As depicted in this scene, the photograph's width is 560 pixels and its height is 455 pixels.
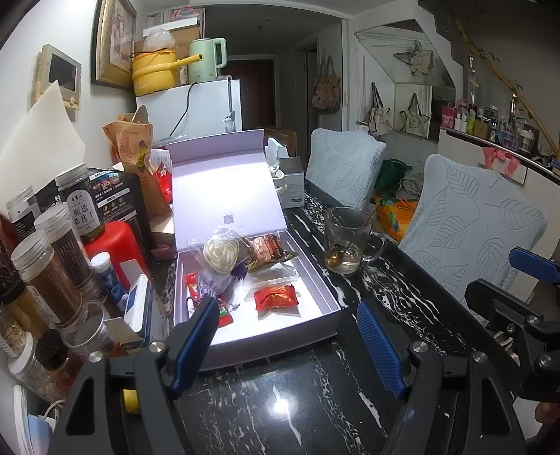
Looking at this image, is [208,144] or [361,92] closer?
[208,144]

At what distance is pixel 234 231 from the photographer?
1.407ft

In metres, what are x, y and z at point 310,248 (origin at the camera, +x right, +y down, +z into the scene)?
(0.067, 0.045, 0.504)

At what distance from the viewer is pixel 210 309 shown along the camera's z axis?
10.4cm

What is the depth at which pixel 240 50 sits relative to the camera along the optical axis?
2774mm

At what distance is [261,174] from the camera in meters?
0.503

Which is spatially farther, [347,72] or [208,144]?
[347,72]

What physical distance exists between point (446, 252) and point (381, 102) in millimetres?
1936

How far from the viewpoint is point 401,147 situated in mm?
2113

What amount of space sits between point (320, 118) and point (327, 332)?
103.10 inches

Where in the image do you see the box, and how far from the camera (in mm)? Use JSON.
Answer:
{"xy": [272, 345], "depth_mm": 270}

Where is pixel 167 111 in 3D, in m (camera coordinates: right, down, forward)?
(-0.525, -0.545, 0.879)

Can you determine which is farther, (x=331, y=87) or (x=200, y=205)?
(x=331, y=87)

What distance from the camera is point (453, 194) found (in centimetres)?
54.0

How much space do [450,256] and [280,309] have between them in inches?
20.70

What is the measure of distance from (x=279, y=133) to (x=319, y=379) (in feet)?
4.314

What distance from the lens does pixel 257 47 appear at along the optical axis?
2.678 m

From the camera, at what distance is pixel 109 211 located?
13.60 inches
